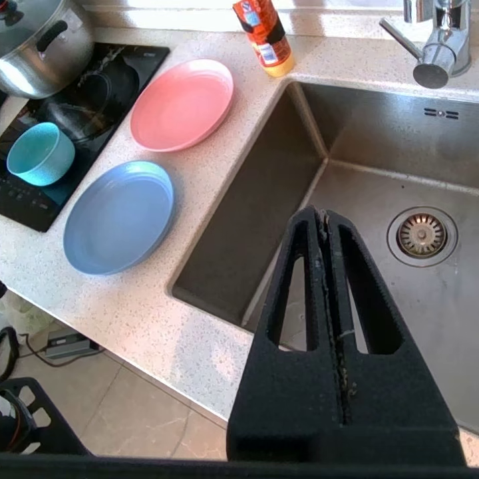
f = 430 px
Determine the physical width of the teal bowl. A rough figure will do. 4 in.
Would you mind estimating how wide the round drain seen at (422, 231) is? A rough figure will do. 4 in.
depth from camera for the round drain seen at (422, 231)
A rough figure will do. 28 in.
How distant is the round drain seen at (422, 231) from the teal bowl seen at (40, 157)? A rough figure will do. 27 in.
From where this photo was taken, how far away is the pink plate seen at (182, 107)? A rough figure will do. 30 in.
